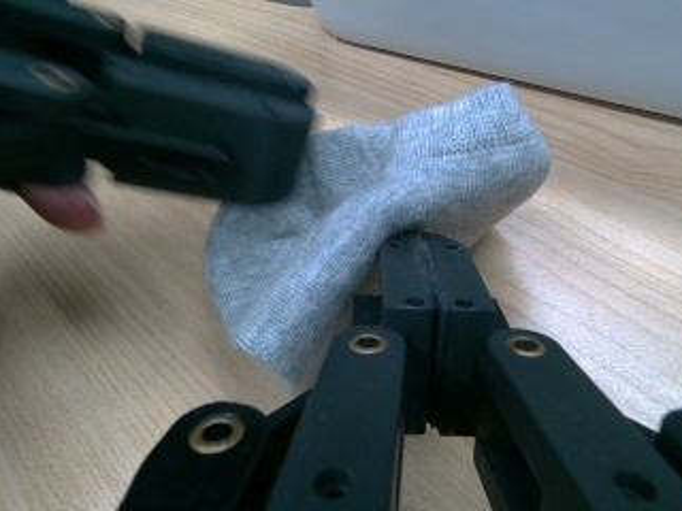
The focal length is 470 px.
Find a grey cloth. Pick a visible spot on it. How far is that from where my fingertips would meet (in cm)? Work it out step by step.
Where the fingertips would meet: pixel (417, 282), depth ≈ 11.2 cm
Grey cloth: pixel (433, 173), depth ≈ 8.7 cm
Ahead = object depth - fingertip depth = 8.7 - 11.2 = -2.5 cm
Right of the fingertips ≈ 0.1 cm
Down from the fingertips ≈ -2.2 cm
Straight-line distance = √(ahead² + right² + down²) = √((-2.5)² + 0.1² + (-2.2)²) = 3.3 cm
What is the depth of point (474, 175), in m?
0.088
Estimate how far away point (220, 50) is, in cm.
10.4
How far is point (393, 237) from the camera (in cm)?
9.3
